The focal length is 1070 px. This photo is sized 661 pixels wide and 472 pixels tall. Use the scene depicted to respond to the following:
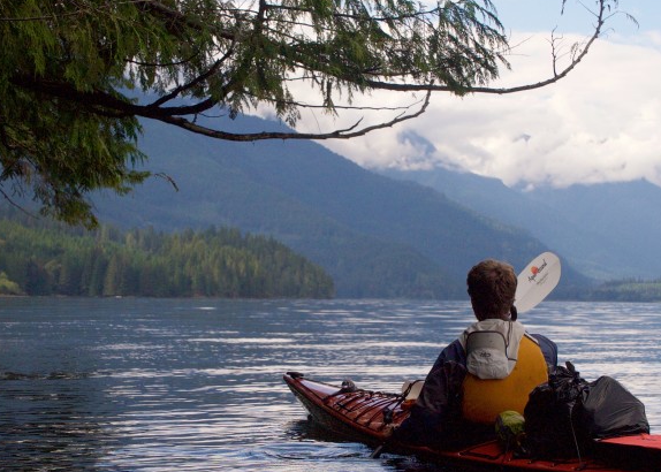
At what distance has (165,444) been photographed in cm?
1372

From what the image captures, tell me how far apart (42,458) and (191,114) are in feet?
18.7

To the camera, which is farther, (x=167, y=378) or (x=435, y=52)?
(x=167, y=378)

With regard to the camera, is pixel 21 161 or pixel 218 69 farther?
pixel 21 161

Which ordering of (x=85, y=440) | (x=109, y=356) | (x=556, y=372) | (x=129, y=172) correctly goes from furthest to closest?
1. (x=109, y=356)
2. (x=85, y=440)
3. (x=129, y=172)
4. (x=556, y=372)

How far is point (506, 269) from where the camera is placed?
9.63m

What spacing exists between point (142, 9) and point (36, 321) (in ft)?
179

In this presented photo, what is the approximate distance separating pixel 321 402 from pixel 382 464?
2799 mm

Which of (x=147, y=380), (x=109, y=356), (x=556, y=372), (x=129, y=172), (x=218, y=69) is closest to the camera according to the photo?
(x=218, y=69)

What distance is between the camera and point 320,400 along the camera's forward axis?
14655 millimetres

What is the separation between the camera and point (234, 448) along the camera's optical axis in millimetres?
13455

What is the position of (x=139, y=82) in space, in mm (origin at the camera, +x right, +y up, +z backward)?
(-1432, 1155, -8062)

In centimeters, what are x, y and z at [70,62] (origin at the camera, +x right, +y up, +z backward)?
(-180, 120, -742)

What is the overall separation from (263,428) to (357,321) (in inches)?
2379

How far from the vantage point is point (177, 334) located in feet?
167

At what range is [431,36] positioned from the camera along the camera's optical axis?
778cm

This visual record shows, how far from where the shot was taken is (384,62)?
7.78 meters

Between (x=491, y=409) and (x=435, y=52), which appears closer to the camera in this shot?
(x=435, y=52)

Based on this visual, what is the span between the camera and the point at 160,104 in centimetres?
801

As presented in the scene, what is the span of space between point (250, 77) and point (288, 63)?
285 millimetres

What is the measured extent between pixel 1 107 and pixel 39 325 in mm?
48459

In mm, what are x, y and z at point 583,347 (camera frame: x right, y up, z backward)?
(11046, -4854, -46851)

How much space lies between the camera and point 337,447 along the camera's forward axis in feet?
43.8
